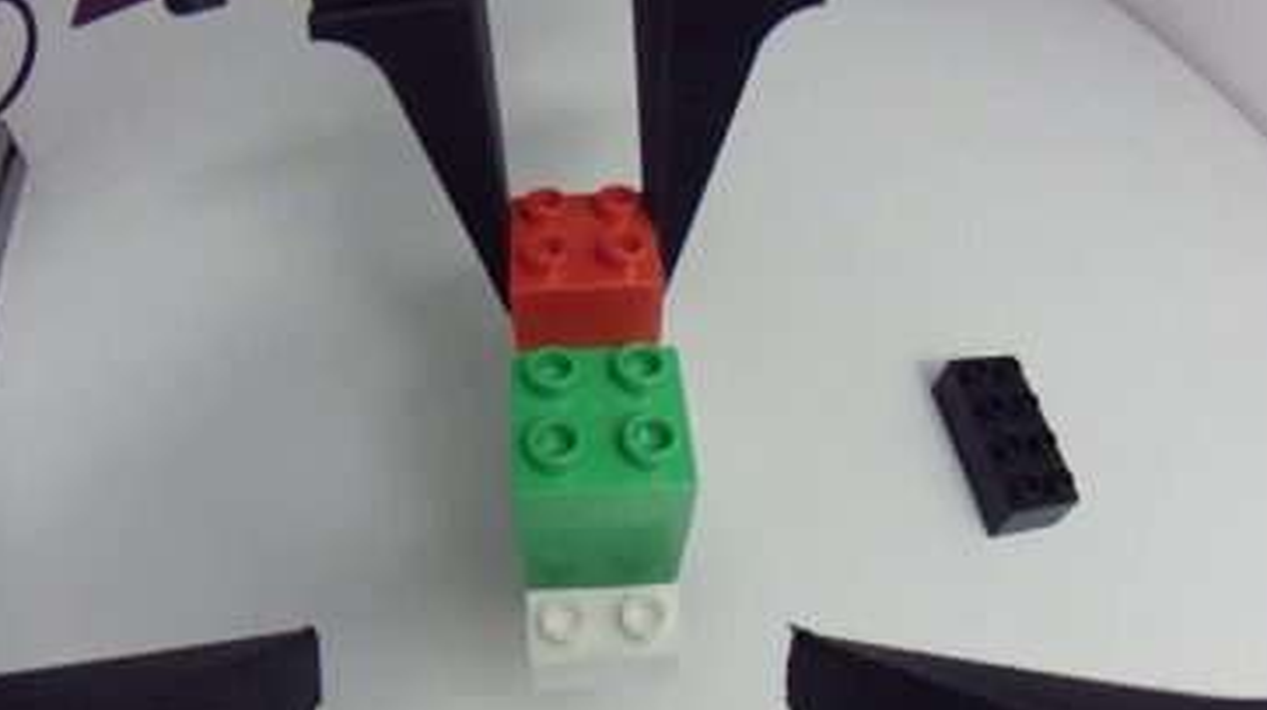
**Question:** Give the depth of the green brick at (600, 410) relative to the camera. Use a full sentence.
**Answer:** The distance from the camera to the green brick at (600, 410) is 14.1 cm.

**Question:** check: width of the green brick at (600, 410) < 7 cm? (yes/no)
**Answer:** Yes

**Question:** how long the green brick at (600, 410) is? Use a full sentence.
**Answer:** The length of the green brick at (600, 410) is about 4.6 cm.

